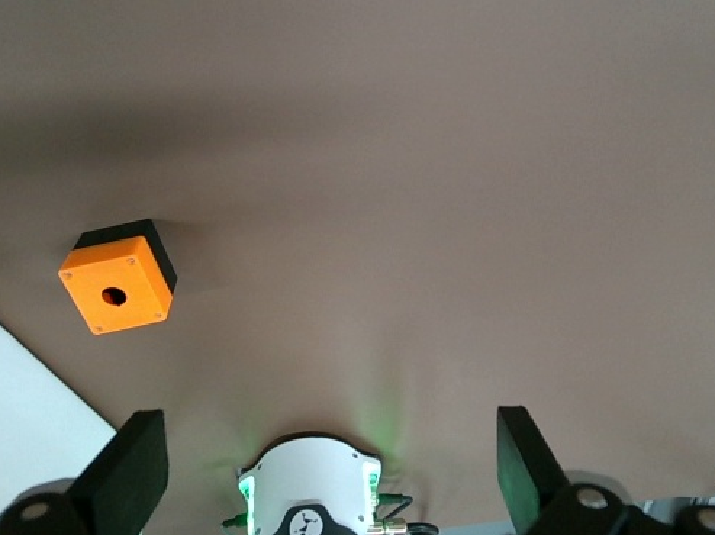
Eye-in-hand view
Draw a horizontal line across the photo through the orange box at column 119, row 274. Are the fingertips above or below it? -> below
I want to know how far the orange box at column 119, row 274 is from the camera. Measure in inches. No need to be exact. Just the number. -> 20
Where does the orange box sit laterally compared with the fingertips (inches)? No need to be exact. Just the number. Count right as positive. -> -8
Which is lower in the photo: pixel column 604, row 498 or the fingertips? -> pixel column 604, row 498
